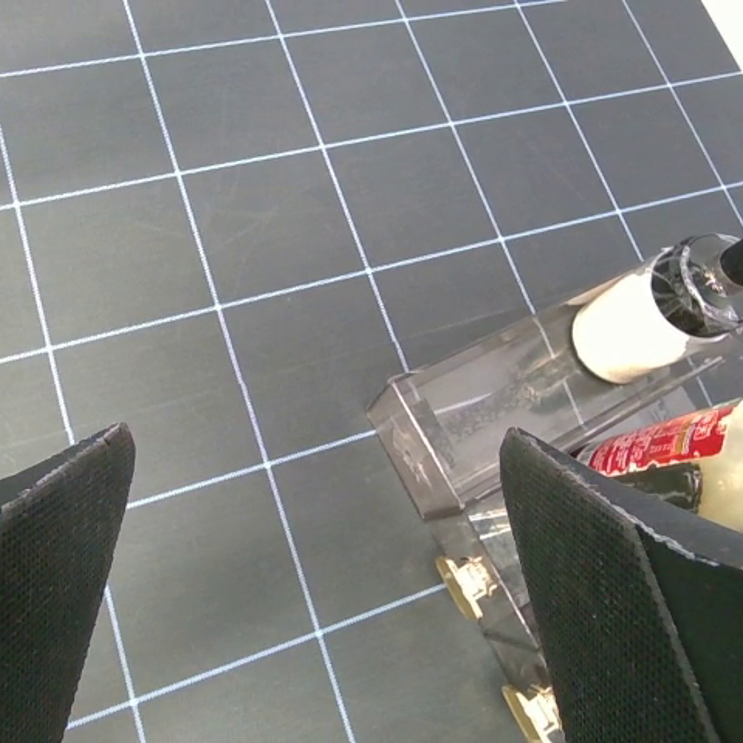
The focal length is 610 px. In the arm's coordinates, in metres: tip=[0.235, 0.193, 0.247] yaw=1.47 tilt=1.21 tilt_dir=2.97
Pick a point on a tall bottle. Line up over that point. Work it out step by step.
Tall bottle: pixel (692, 294)
Where the gripper would land: (251, 521)
Offset right in the image ≈ 0.229 m
Offset up in the image ≈ 0.116 m
Image right, in the arm's axes = (cos(yaw), sin(yaw)) = (cos(1.47), sin(1.47)) = (0.101, 0.995)
Image up, in the arm's axes = (-sin(yaw), cos(yaw)) = (-0.995, 0.101)
Move = offset right · image right + offset up · image up = 0.229 · (0.101, 0.995) + 0.116 · (-0.995, 0.101) = (-0.092, 0.240) m
New position = tip + move = (0.235, 0.193) + (-0.092, 0.240) = (0.143, 0.433) m
Distance to move = √((-0.092)² + 0.240²) = 0.257 m
Already lined up (within 0.02 m)? 0.257 ≥ 0.02, so no
